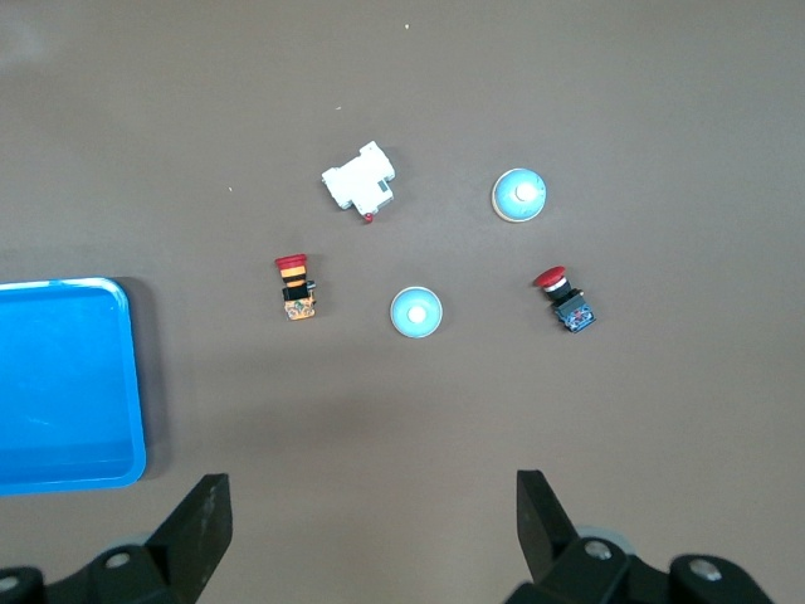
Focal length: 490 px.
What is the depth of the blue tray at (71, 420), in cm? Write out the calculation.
Physical size ≈ 26.1 cm
Edges: (60, 281), (74, 490)
Apparent size = √((74 - 60)² + (490 - 281)²) = 209 px
Depth = focal length × physical size / apparent size = 490 × 26.1 / 209 = 61.2 cm
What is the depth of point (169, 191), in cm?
60.3
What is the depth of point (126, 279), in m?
0.612
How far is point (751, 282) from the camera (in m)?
0.605
